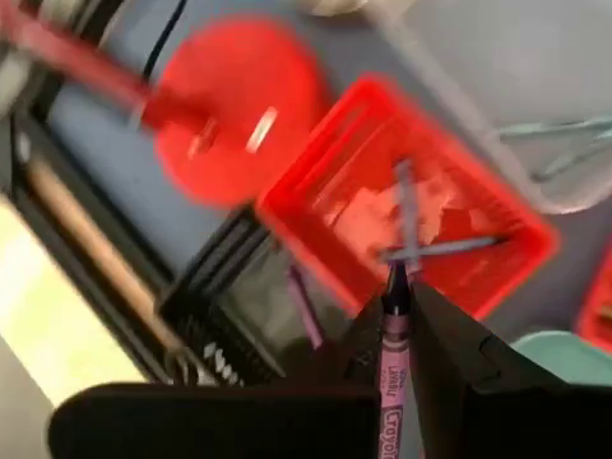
Give the depth of point (27, 102) relative to the camera. Use centimeters. No need to be exact. Number only.
39
Find the depth of the red basket at (407, 218). Use centimeters. No need to be exact. Number only.
30
What distance is the pink crayon at (393, 364) from the camera at? Use centimeters. No need to be exact. Number only.
9
